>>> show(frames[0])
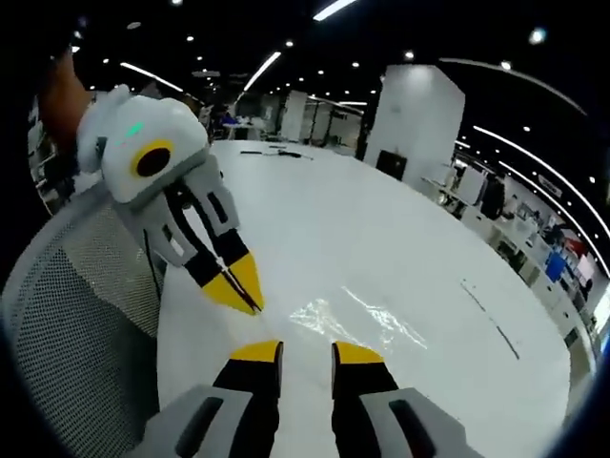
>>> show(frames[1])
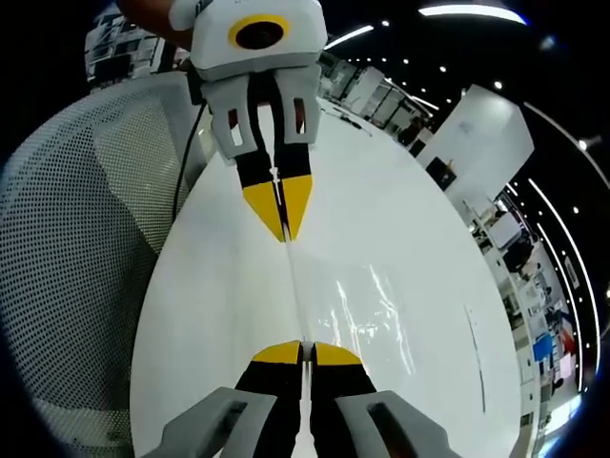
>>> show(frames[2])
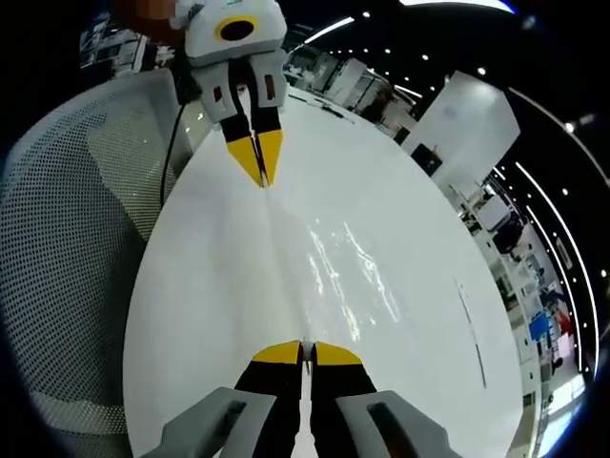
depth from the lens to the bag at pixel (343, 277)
Approximately 0.243 m

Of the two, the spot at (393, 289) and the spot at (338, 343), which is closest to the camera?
The spot at (338, 343)

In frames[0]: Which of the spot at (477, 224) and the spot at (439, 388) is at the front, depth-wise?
The spot at (439, 388)

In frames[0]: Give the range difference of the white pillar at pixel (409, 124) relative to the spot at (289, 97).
Approximately -2.395 m

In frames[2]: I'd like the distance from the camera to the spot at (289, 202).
Approximately 0.286 m

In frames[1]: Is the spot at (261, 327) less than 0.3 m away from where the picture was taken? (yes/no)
Yes

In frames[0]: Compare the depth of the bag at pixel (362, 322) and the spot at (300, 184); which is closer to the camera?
The bag at pixel (362, 322)

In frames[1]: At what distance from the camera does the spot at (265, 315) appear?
Approximately 0.178 m

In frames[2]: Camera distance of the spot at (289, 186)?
Approximately 0.312 m

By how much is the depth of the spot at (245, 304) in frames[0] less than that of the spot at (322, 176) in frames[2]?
0.226 m

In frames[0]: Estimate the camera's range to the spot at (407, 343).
Approximately 0.227 m

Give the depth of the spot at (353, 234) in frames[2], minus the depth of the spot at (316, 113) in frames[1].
0.190 m

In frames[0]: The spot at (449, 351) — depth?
Approximately 0.216 m

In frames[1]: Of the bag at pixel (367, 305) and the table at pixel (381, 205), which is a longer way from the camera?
The table

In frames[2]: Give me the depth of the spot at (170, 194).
Approximately 0.202 m

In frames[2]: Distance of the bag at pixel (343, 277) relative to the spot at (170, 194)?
Approximately 0.240 m

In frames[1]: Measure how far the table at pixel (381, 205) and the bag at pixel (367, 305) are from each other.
Approximately 0.276 m

